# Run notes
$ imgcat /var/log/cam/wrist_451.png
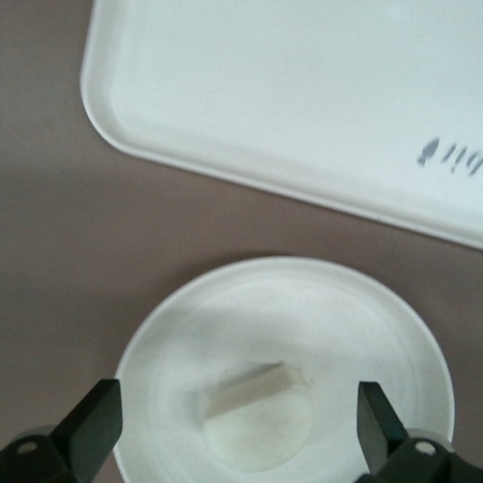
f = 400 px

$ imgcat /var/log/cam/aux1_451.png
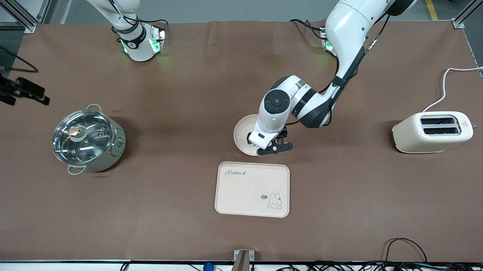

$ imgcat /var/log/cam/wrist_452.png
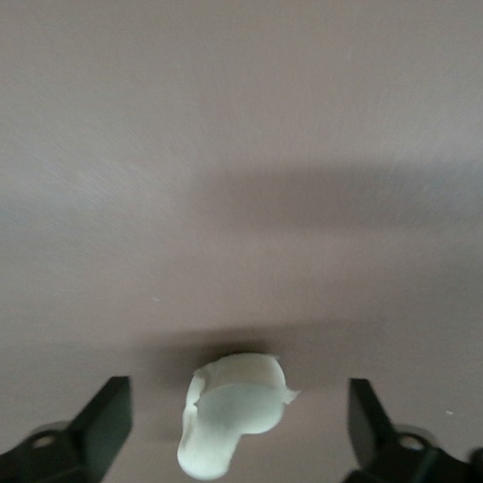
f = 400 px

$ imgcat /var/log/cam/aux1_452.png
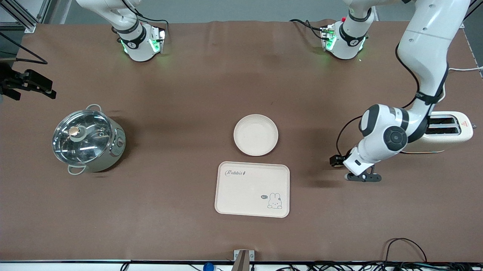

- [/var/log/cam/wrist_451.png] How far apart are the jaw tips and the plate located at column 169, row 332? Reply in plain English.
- The fingertips are 8.3 cm from the plate located at column 169, row 332.
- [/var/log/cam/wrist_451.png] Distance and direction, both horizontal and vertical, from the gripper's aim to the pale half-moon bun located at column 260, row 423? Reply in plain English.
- Correction is 0.8 cm right and 3.5 cm down.
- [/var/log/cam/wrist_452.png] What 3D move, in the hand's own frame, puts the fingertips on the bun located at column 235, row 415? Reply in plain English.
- Travel 0.2 cm left, 0.6 cm down and 0.2 cm forward.
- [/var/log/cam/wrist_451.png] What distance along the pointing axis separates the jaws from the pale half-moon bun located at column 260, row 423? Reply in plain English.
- Roughly 5.0 cm ahead of the tips.
